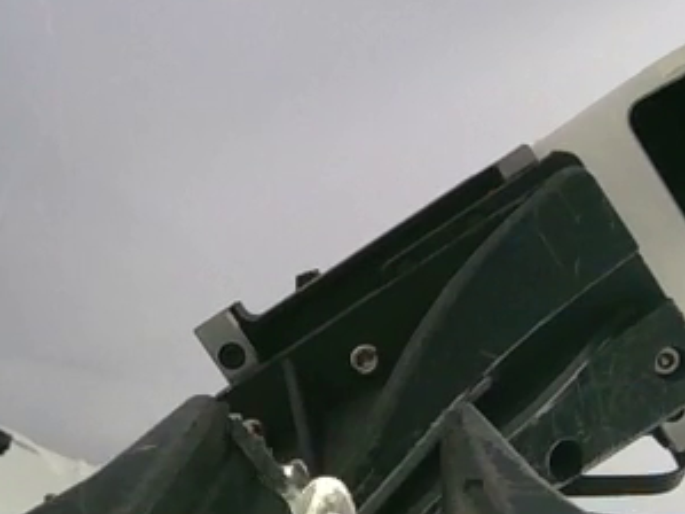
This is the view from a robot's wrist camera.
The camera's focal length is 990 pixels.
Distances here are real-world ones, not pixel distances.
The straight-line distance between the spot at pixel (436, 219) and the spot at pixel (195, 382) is 63 centimetres.
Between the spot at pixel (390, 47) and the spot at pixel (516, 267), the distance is 60 centimetres.
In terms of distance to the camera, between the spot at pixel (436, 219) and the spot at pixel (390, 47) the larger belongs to the spot at pixel (390, 47).
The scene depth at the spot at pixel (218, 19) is 75 centimetres.
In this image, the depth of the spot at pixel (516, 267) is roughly 20 centimetres.
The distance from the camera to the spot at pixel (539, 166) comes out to 22 centimetres.
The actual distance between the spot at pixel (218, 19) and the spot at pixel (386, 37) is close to 13 centimetres.
